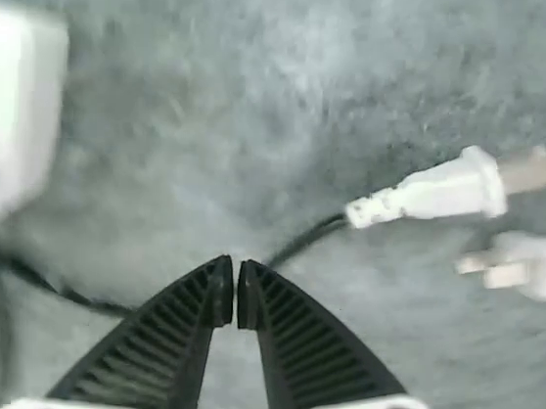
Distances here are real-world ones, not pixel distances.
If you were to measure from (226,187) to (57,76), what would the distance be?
5.5 centimetres

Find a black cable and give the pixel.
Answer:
[300,237]

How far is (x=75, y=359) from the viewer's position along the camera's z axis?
0.154 meters

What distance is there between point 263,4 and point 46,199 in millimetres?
85

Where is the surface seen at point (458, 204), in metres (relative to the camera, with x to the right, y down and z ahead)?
(0.048, 0.000, 0.118)

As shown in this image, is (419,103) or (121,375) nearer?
(121,375)

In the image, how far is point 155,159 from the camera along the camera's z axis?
0.421ft

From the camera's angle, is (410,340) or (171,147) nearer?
(171,147)

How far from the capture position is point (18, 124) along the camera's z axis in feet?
0.375

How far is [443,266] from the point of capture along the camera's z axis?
143 mm

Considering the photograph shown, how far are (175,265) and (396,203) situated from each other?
0.231ft

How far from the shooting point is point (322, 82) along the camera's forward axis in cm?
12.1

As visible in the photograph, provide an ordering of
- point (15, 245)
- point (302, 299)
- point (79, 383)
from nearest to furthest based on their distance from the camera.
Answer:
1. point (79, 383)
2. point (302, 299)
3. point (15, 245)

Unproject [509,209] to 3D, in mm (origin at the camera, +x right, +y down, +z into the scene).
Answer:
(70, 2, 136)

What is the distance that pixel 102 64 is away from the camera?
0.387 ft

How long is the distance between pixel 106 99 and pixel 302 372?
88mm

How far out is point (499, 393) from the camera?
16.3cm

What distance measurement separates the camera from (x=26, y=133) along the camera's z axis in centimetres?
11.8
